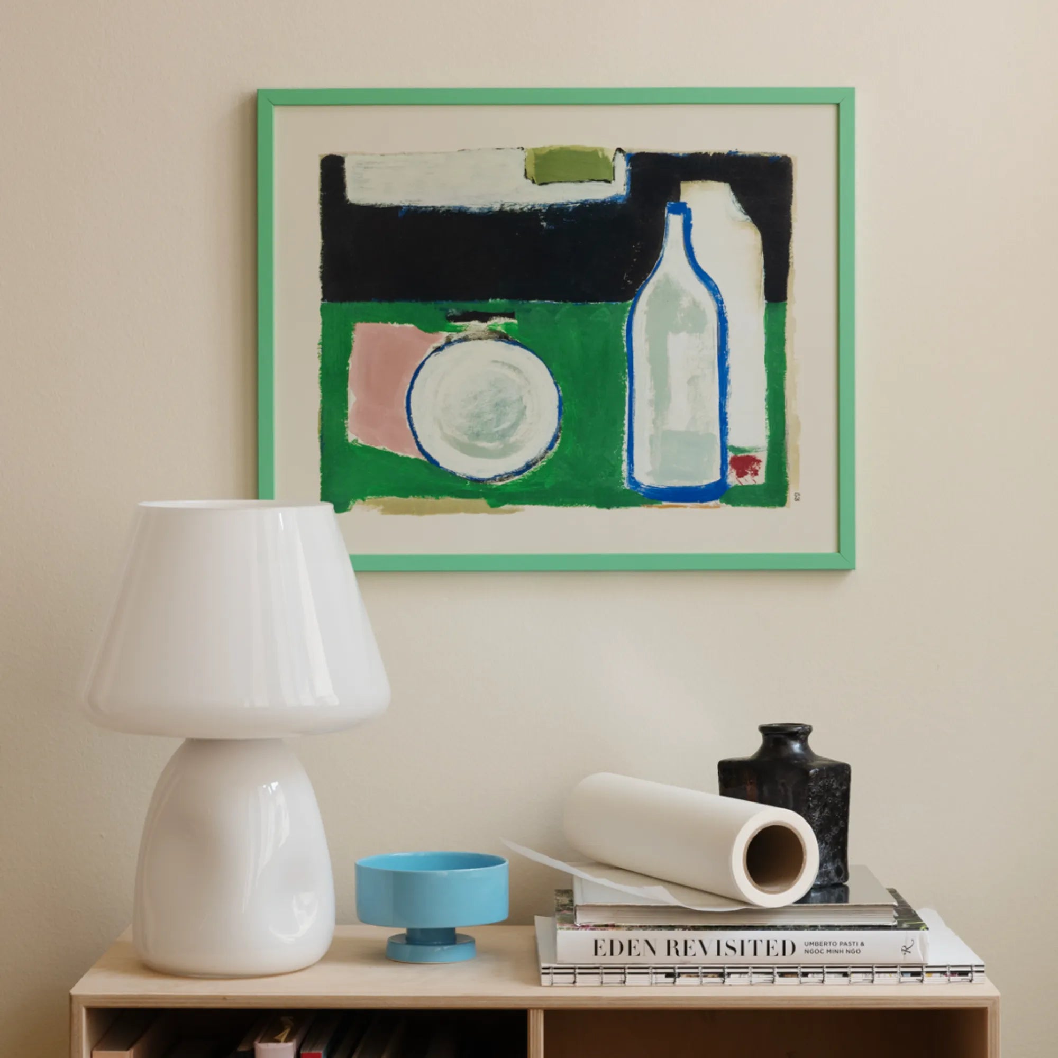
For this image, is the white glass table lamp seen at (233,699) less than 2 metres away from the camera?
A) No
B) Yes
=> B)
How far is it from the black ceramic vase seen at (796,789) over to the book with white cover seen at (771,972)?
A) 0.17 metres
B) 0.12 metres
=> A)
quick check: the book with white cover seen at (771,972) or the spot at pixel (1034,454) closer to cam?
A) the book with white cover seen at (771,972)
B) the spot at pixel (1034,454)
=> A)
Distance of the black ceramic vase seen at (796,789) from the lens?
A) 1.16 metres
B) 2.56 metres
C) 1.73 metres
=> C)
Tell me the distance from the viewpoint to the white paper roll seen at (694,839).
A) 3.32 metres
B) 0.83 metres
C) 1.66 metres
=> C)
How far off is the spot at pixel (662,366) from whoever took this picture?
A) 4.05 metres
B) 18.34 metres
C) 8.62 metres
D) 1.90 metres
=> D)
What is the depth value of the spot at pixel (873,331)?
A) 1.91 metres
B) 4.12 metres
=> A)
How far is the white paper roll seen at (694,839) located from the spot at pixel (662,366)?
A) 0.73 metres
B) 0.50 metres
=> B)
